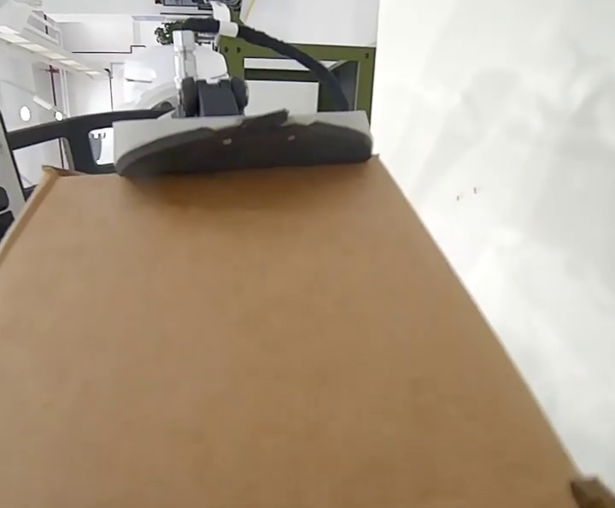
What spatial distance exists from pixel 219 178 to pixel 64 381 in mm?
53

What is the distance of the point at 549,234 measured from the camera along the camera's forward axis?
292 mm

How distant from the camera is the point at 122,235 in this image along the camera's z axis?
0.230 feet

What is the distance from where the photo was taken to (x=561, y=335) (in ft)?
0.93

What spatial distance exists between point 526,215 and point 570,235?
4.1cm

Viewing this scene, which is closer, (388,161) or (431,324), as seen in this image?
(431,324)

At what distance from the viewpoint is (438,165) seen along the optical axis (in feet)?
1.36

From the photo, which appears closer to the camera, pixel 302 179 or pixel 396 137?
pixel 302 179

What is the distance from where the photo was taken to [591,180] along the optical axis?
26.0cm

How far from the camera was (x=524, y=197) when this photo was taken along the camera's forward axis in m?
0.31

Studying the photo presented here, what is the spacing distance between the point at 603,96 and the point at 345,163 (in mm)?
229

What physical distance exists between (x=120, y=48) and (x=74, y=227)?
6205 mm

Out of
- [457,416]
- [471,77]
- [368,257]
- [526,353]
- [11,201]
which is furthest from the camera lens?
[471,77]

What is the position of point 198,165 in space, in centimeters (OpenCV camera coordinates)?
(-2.4, -1.9, 8.7)

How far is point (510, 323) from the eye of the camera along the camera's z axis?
330 millimetres

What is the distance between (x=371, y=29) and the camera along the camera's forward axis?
2.02 m

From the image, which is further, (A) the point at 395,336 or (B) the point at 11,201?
(B) the point at 11,201

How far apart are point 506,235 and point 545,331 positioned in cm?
7.6

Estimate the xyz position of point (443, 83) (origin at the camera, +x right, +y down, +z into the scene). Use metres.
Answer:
(0.121, -0.154, 0.397)

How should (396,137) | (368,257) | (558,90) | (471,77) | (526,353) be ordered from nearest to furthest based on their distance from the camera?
(368,257) < (558,90) < (526,353) < (471,77) < (396,137)

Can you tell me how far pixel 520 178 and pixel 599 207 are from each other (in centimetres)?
6.7

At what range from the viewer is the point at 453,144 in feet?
1.28

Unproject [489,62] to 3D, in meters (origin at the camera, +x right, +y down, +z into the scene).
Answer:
(0.137, -0.146, 0.338)
